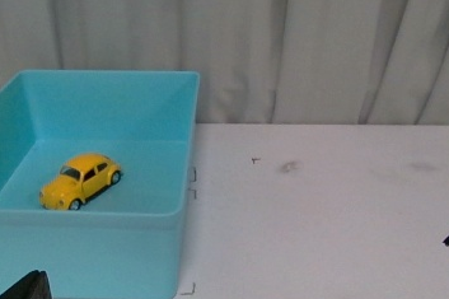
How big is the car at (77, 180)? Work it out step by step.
Real size ≈ 9.1 cm
Edges: (42, 204), (110, 159)
Size in pixels = √((110 - 42)² + (204 - 159)²) = 82 px
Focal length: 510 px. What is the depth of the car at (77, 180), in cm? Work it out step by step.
Depth = focal length × real size / size in pixels = 510 × 9.1 / 82 = 56.6 cm
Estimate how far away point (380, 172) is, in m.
0.64
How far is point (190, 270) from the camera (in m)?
0.48
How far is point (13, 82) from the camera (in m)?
0.62
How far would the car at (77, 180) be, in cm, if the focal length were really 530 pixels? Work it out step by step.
Depth = focal length × real size / size in pixels = 530 × 9.1 / 82 = 58.8 cm
